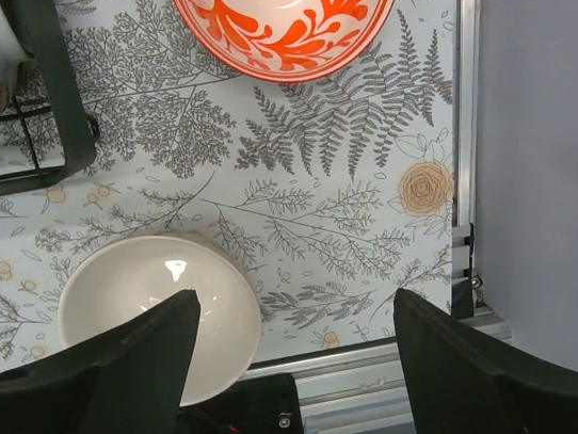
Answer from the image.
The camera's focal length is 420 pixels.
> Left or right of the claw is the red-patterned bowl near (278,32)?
Should be left.
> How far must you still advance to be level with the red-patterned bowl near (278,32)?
Still 0.169 m.
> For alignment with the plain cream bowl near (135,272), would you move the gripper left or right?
Looks like left.
